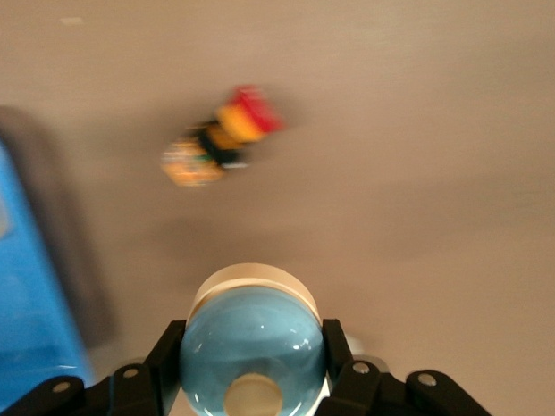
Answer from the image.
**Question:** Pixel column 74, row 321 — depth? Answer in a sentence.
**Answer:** From the lens, pixel column 74, row 321 is about 0.312 m away.

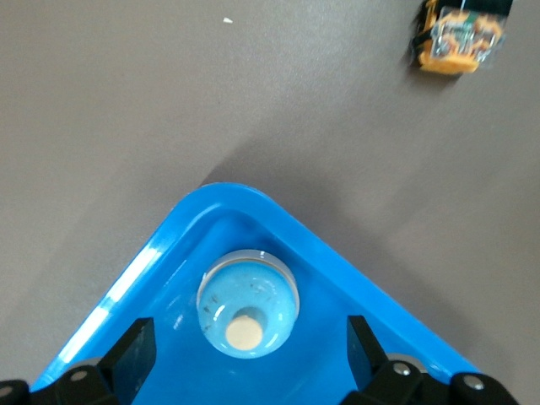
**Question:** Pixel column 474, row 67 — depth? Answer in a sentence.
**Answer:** From the lens, pixel column 474, row 67 is about 0.167 m away.

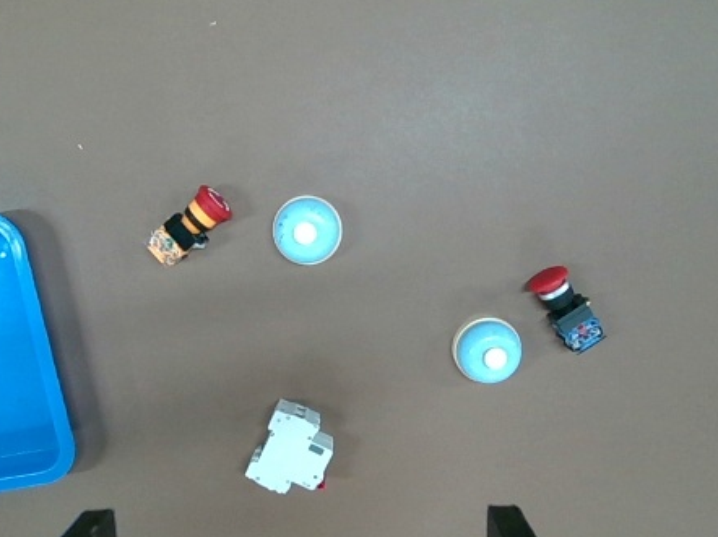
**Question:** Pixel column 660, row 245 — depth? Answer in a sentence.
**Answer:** From the lens, pixel column 660, row 245 is about 0.598 m away.

